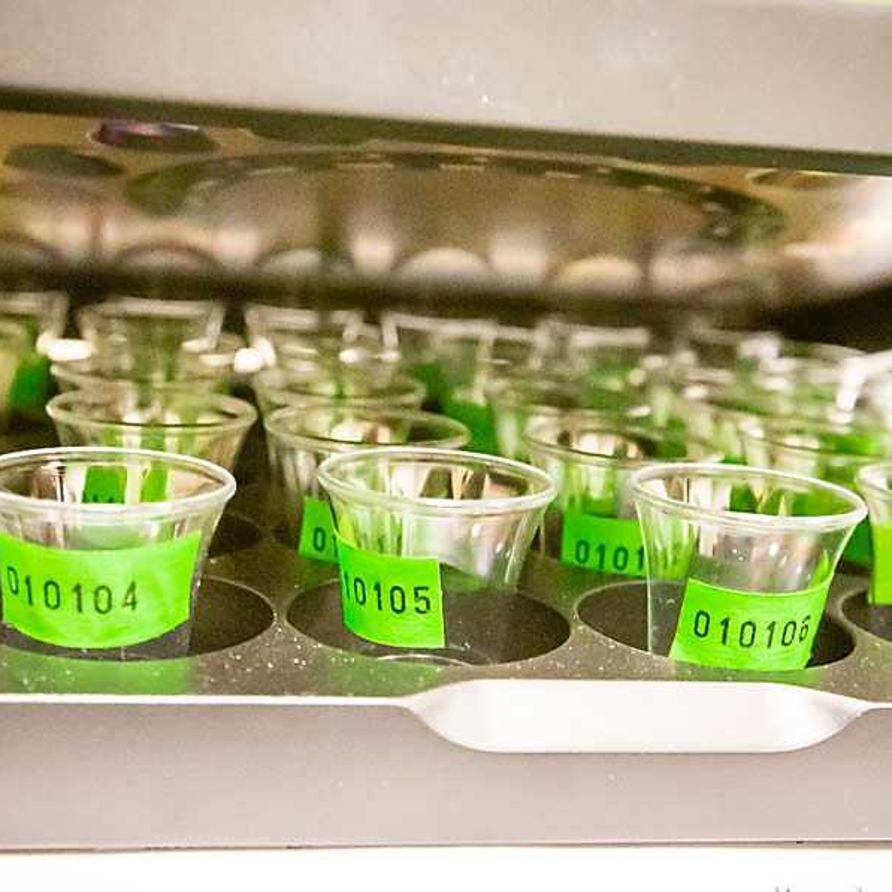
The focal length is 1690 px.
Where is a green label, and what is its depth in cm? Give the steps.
Location: (96, 590)
Edge pixels: (2, 592), (191, 589)
Apparent size = sqrt((191 - 2)^2 + (592 - 589)^2) = 189 px
True size: about 4.1 cm
Depth = focal length * true size / apparent size = 1690 * 4.1 / 189 = 36.7 cm
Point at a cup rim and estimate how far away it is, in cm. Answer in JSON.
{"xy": [100, 507], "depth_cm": 36.2}
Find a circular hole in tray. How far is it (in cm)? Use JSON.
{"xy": [191, 640], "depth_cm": 41.6}
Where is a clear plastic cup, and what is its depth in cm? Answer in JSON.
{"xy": [99, 547], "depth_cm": 36.8}
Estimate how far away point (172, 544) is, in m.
0.369
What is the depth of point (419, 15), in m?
0.308
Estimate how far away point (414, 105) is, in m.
0.310
